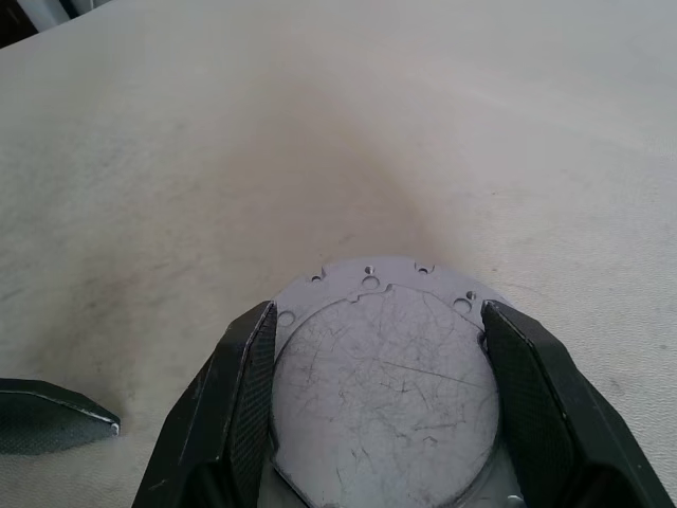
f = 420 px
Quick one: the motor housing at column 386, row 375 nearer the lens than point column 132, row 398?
Yep

